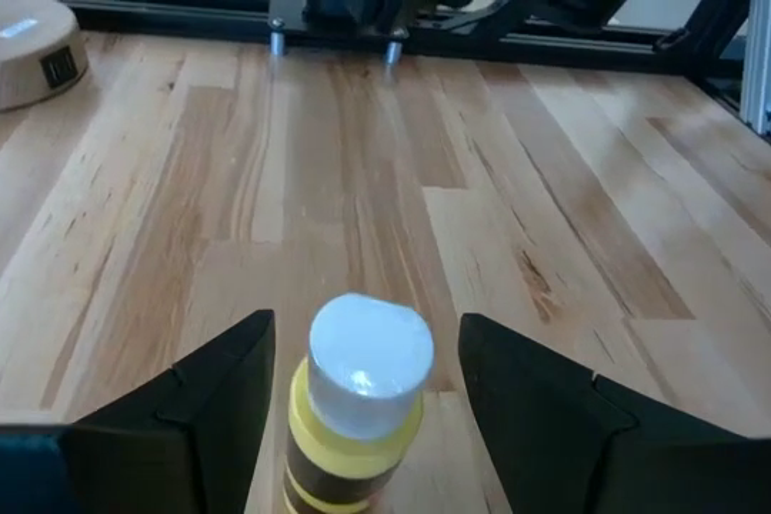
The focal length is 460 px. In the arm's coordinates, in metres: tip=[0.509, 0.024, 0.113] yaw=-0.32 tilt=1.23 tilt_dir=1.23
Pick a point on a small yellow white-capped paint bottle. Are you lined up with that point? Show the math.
Small yellow white-capped paint bottle: at (353, 393)
Going straight down, the gripper lands at: (371, 341)
Error right in the picture ≈ -0.006 m
Error up in the picture ≈ -0.017 m
Picture right, in the arm's axes = (cos(yaw), sin(yaw)) = (cos(-0.32), sin(-0.32)) = (0.949, -0.315)
Picture up, in the arm's axes = (-sin(yaw), cos(yaw)) = (0.315, 0.949)
Move = error right × picture right + error up × picture up = -0.006 × (0.949, -0.315) + (-0.017) × (0.315, 0.949) = (-0.011, -0.014) m
New position = tip + move = (0.509, 0.024) + (-0.011, -0.014) = (0.498, 0.010) m
Distance to move = √((-0.011)² + (-0.014)²) = 0.018 m
Lined up (within 0.02 m)? 0.018 < 0.02, so yes
